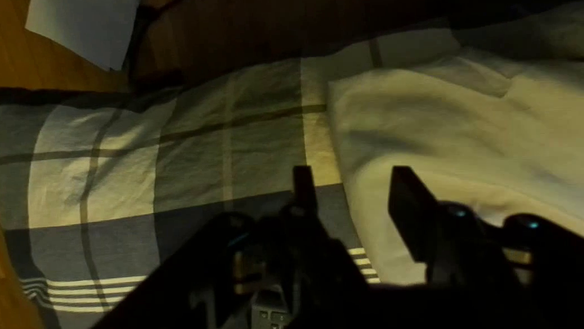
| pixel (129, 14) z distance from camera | 90 cm |
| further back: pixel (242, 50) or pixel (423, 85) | Pixel (242, 50) |
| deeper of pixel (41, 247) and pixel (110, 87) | Pixel (110, 87) |
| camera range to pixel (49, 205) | 42 cm |
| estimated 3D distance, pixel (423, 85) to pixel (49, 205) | 39 cm |
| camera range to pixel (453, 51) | 40 cm |
